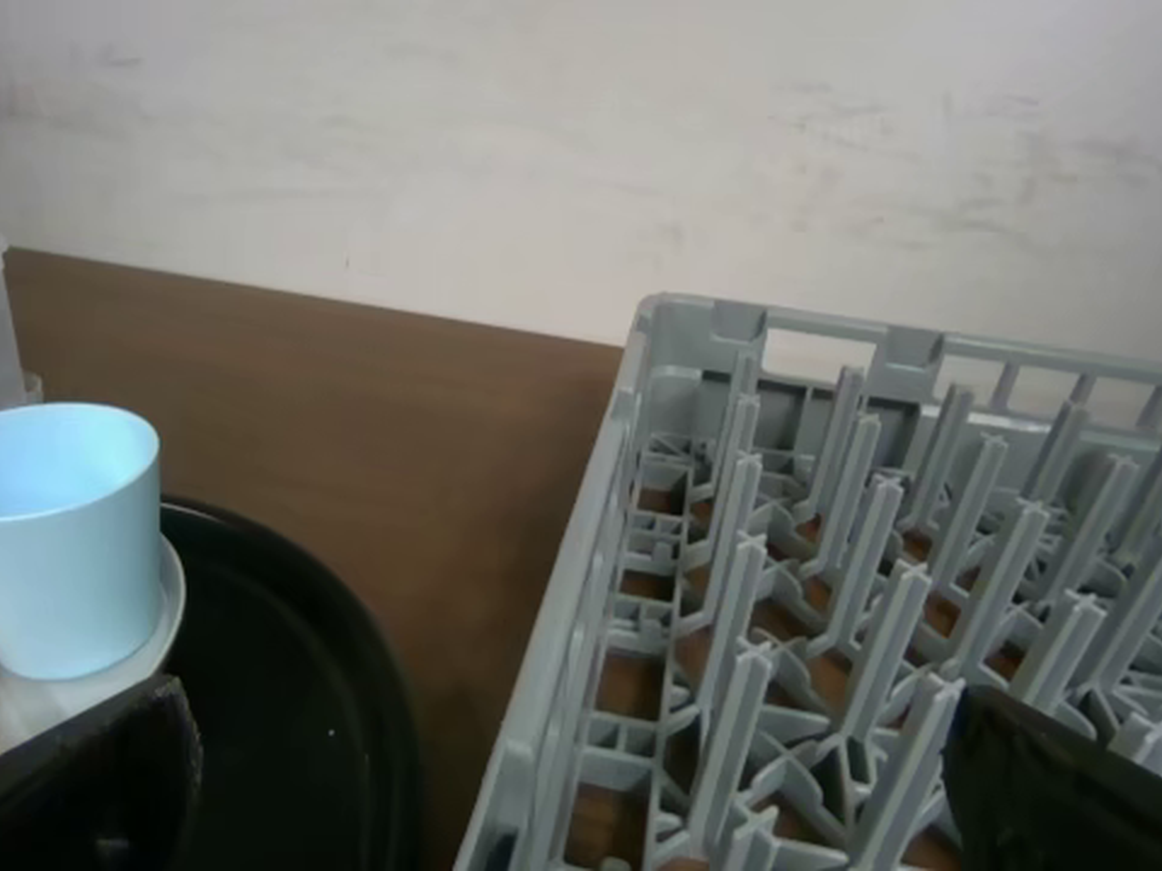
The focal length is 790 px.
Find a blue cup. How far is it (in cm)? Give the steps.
Position in the image: (27, 487)
Endpoints: (26, 407), (32, 676)
Size in pixels = √((32 - 26)² + (676 - 407)²) = 269 px
Physical size ≈ 9.8 cm
Depth = focal length × physical size / size in pixels = 790 × 9.8 / 269 = 28.8 cm
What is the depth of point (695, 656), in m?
0.327
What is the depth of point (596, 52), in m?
0.539
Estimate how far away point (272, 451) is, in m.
0.461
